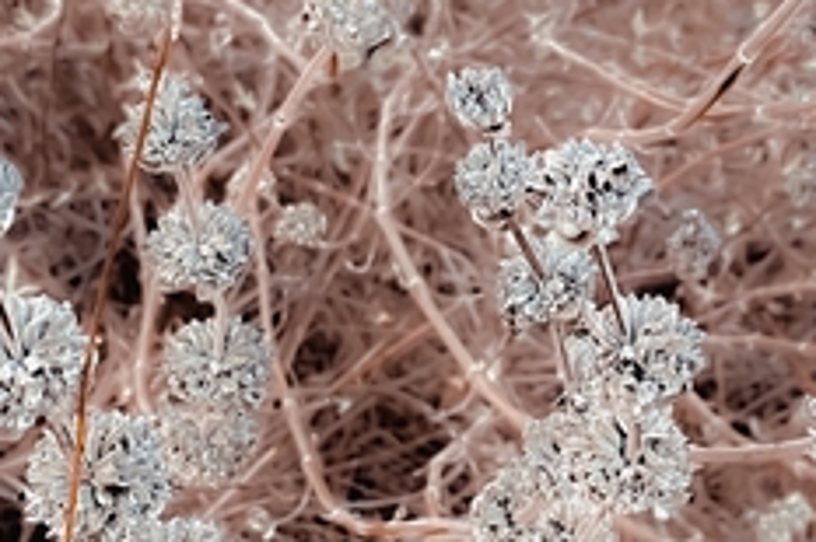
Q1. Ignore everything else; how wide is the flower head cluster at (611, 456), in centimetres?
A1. Close to 2.2 cm.

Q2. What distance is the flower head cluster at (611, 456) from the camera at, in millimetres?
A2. It's 331 mm away.

